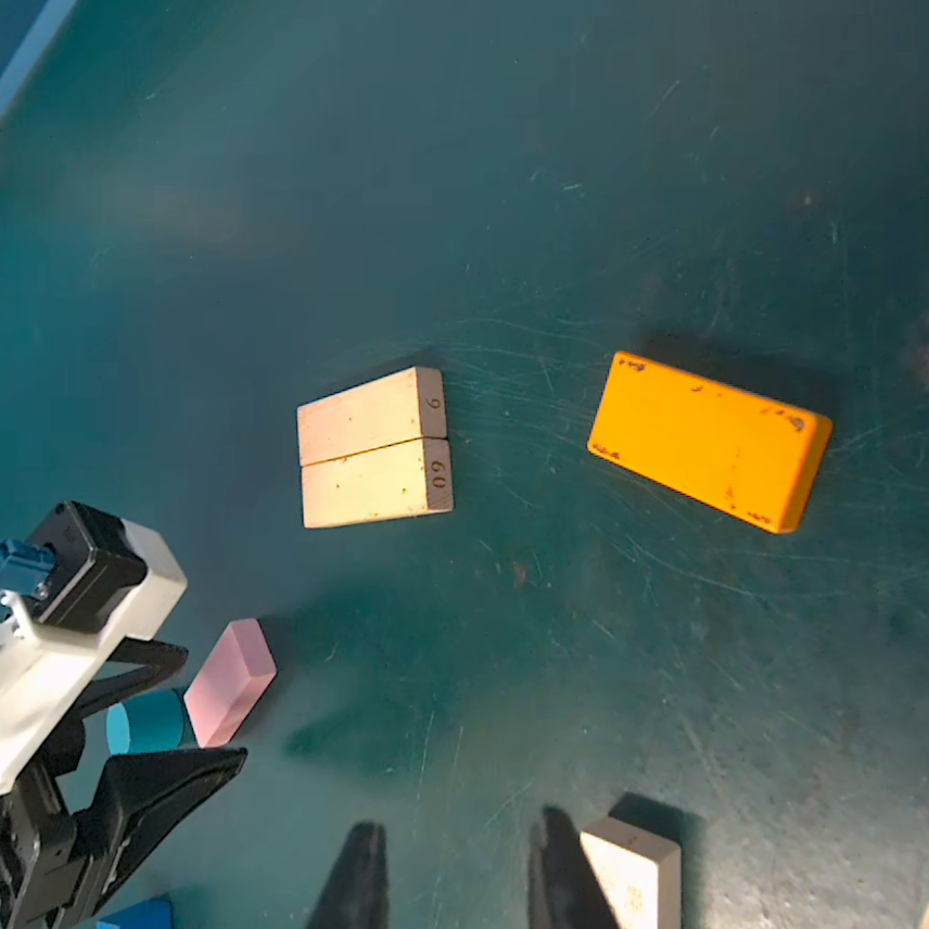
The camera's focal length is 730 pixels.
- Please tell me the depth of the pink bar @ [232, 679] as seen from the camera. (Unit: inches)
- The camera is 13.4 inches from the pink bar @ [232, 679].
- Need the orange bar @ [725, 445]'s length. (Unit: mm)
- Looks like 57 millimeters.
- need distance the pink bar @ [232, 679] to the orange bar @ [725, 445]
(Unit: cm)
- Looks like 25.3 centimeters.
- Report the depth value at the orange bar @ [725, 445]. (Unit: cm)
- The orange bar @ [725, 445] sits about 18.5 centimeters away.
